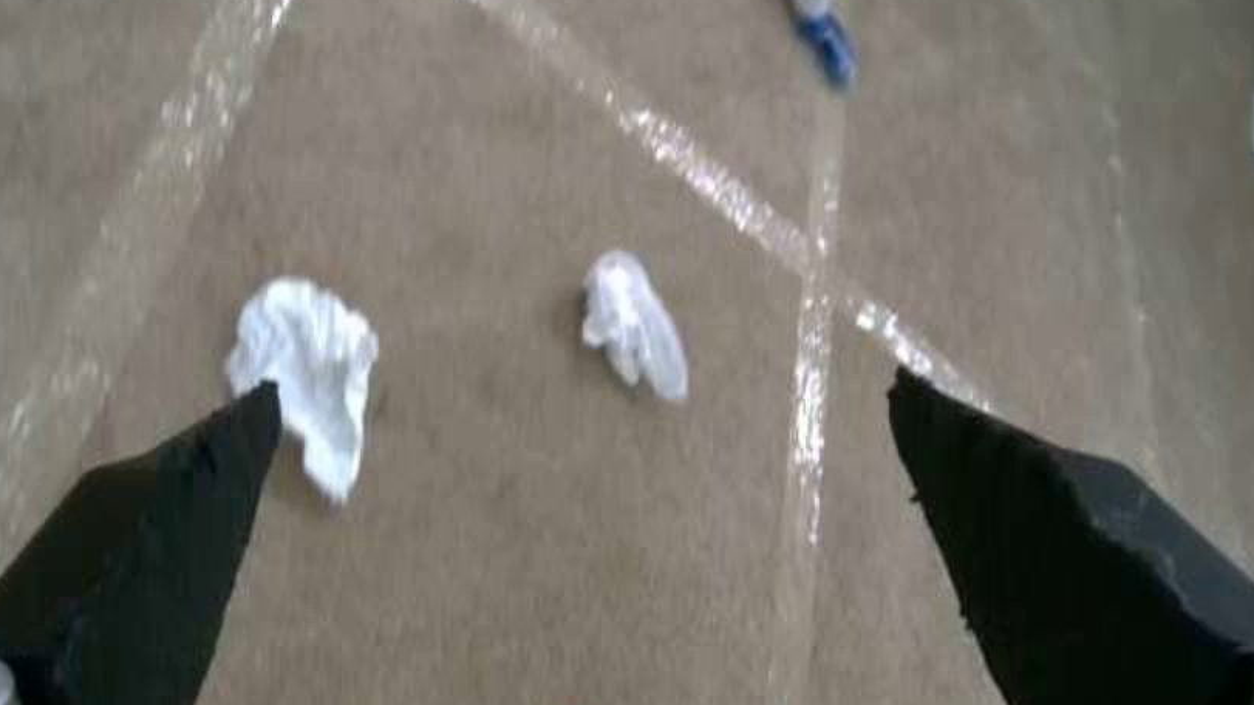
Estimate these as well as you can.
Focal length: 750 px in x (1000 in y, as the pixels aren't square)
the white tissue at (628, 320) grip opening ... 6 centimetres
